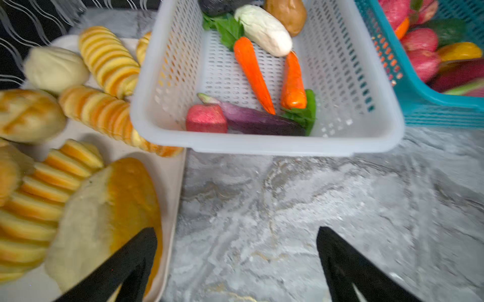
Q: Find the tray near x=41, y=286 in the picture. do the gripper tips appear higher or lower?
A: higher
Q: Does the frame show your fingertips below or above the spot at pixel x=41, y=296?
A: above
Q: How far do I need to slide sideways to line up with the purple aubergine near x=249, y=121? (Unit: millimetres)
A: right: 19 millimetres
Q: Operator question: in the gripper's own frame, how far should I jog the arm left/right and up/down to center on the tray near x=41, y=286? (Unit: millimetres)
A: left: 206 millimetres, down: 121 millimetres
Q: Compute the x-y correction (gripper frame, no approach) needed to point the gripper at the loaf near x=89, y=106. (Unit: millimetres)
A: left: 203 millimetres, up: 23 millimetres
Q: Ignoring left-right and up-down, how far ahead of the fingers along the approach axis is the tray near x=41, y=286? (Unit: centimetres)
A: 3.6 centimetres
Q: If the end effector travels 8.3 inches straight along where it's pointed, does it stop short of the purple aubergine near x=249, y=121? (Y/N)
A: N
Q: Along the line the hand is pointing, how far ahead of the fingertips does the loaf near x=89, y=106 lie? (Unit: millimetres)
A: 172 millimetres
